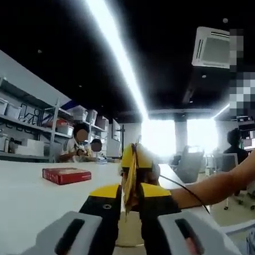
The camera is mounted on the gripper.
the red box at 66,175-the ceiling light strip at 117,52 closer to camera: the red box
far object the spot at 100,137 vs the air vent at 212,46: the spot at 100,137
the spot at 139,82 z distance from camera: 320 cm
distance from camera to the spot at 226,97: 302 cm
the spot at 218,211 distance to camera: 115 cm
